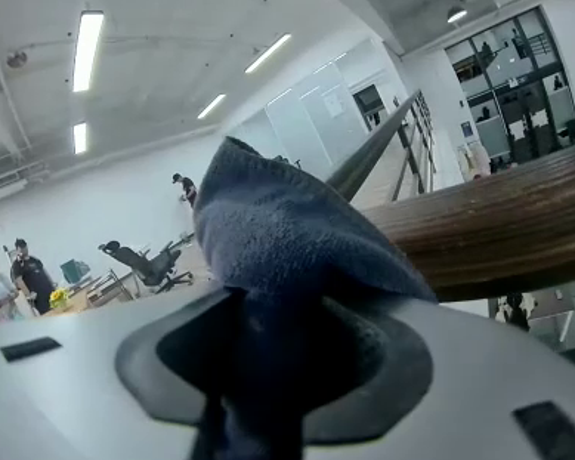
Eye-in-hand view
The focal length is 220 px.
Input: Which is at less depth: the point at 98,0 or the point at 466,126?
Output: point at 98,0
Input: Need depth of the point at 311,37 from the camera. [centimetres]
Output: 419
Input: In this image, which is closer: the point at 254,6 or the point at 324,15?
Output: point at 254,6
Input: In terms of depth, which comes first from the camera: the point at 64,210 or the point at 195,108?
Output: point at 64,210
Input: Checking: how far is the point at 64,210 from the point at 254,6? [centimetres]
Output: 683
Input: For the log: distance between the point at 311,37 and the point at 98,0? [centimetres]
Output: 468
